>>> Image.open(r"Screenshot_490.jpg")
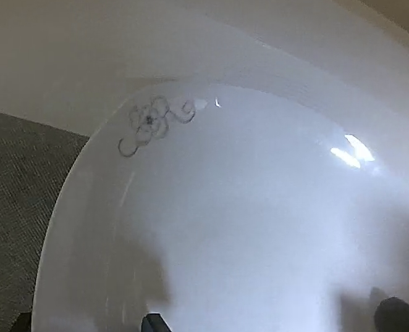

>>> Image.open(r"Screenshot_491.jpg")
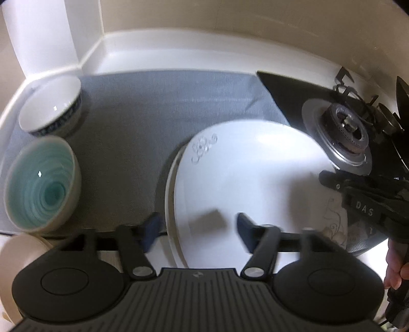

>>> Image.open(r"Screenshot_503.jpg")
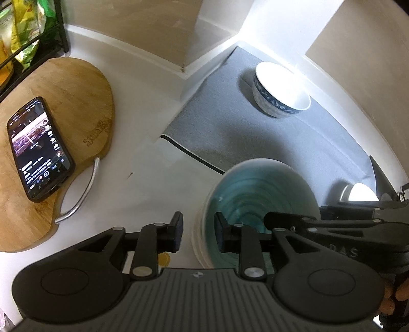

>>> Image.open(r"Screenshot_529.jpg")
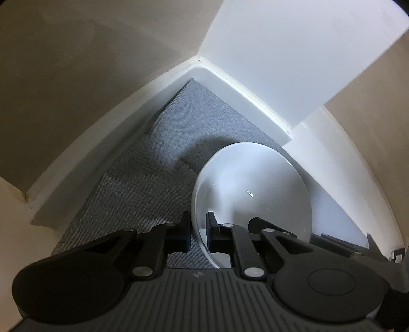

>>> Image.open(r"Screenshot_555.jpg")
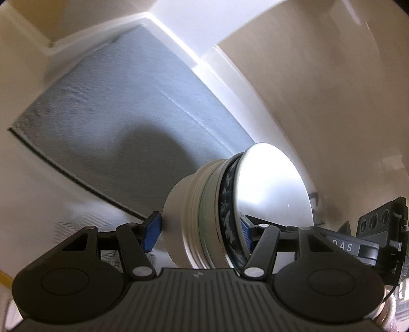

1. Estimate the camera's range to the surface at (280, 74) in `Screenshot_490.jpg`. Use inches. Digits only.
11.4
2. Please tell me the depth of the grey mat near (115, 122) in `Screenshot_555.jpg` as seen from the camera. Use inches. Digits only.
7.0
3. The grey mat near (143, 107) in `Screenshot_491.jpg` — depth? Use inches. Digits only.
9.9
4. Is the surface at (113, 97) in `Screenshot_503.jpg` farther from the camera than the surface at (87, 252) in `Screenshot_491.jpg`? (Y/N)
Y
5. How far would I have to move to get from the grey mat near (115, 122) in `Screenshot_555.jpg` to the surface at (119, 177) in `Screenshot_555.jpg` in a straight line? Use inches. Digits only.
2.2
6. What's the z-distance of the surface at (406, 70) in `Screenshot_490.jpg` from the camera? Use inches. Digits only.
13.7
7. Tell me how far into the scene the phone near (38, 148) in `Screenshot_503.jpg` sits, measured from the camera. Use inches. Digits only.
7.2
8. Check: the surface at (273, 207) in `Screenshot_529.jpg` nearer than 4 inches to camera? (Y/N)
N
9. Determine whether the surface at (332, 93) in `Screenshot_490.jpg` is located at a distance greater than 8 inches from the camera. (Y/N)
Y
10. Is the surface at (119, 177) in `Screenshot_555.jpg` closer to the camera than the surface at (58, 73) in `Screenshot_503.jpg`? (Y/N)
Y
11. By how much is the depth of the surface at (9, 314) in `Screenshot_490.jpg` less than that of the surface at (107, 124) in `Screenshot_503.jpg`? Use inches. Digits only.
2.5
